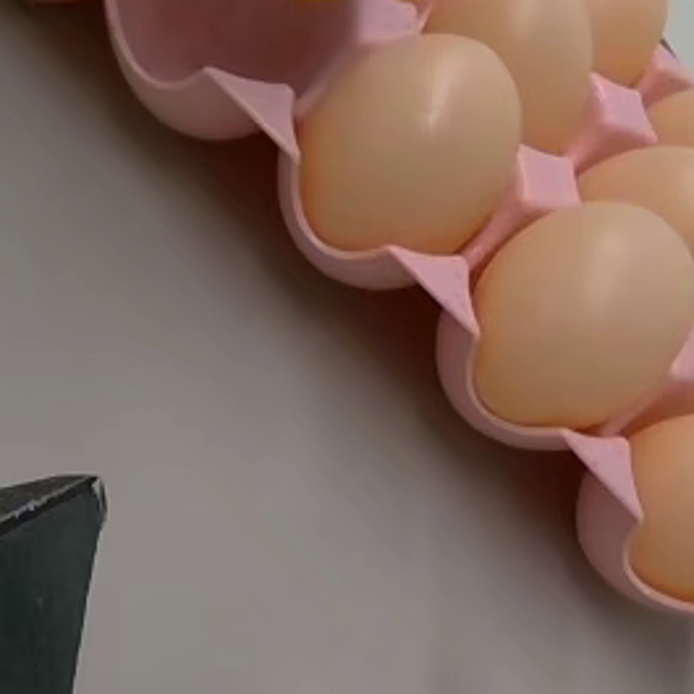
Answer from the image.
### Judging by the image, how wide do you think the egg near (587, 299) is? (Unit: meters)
Best guess: 0.040 m.

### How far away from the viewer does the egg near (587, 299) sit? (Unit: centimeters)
Estimated at 18.3 cm.

